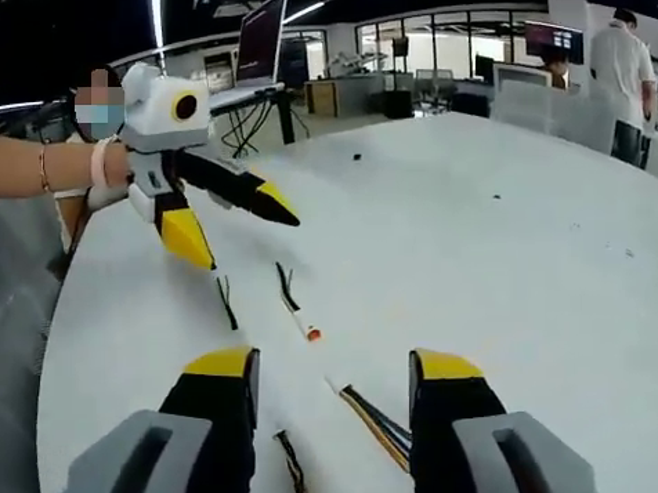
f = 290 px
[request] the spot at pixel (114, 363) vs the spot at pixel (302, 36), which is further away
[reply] spot at pixel (302, 36)
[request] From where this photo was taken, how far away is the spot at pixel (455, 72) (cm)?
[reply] 448
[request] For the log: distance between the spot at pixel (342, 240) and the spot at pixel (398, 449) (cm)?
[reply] 22
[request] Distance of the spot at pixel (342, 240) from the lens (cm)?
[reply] 32
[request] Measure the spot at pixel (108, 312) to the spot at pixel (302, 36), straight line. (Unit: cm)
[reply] 633
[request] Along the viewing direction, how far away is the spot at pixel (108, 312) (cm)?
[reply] 24
